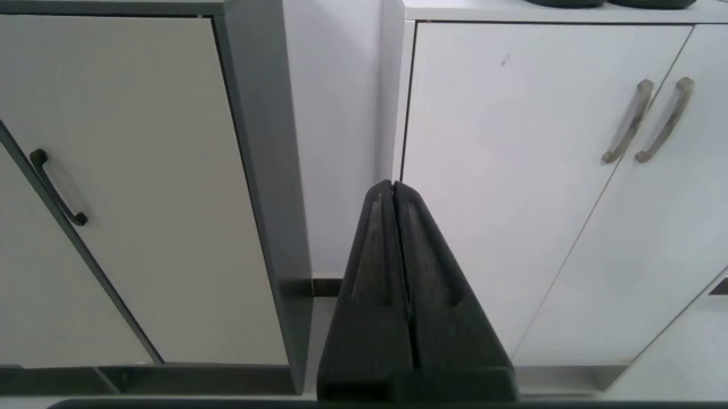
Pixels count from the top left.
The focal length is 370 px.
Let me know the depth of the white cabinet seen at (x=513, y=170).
~46.1 centimeters
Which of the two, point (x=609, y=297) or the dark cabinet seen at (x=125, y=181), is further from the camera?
Point (x=609, y=297)
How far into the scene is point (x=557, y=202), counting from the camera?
~50.1 centimeters
